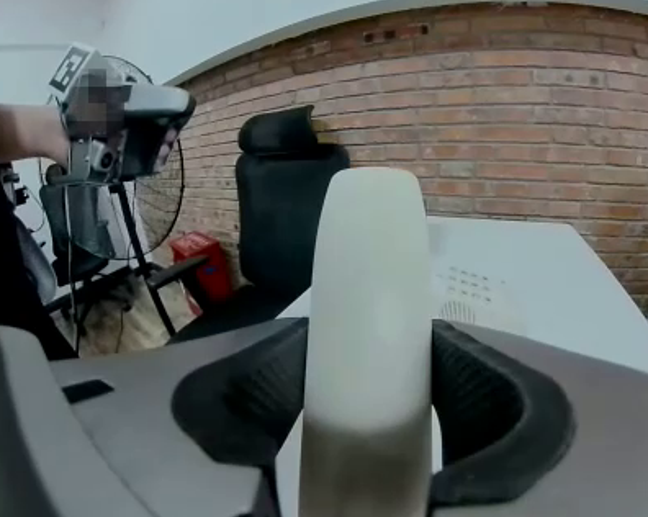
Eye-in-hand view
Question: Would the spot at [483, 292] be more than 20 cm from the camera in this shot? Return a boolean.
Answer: True

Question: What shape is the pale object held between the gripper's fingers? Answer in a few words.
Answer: Long with a rounded end

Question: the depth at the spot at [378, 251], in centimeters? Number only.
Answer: 9.7

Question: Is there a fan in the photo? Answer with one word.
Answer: Yes

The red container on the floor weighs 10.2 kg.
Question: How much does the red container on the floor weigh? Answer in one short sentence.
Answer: The red container weighs 10.2 kg.

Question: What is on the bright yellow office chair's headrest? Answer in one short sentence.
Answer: The office chair is black, not yellow, and nothing clear is on its headrest.

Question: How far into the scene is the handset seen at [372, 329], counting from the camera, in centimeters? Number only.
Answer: 9.1

